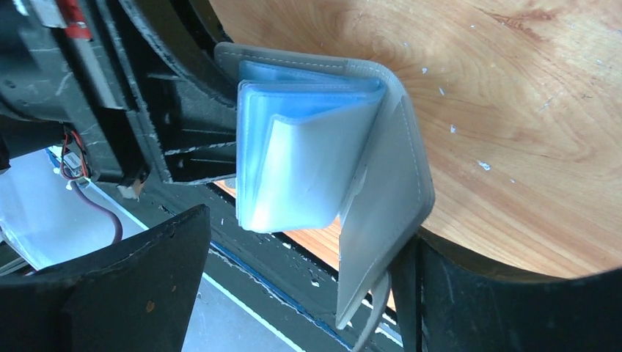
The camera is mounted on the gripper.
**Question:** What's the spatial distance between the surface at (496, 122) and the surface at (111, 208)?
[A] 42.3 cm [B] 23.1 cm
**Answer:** [A]

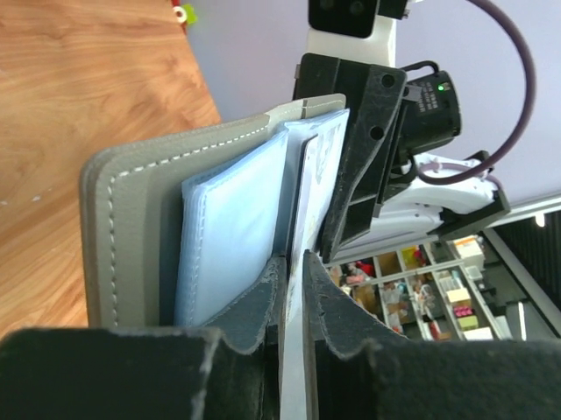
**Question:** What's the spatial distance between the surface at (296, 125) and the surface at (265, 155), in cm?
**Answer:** 2.3 cm.

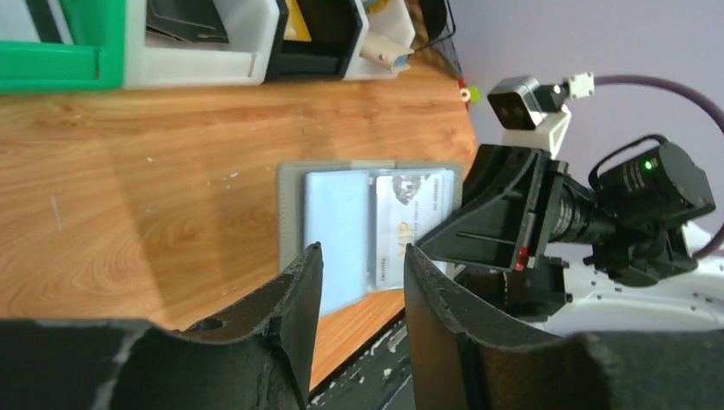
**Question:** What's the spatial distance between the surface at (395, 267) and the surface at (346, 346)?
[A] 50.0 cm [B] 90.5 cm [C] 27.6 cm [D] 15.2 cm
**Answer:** [D]

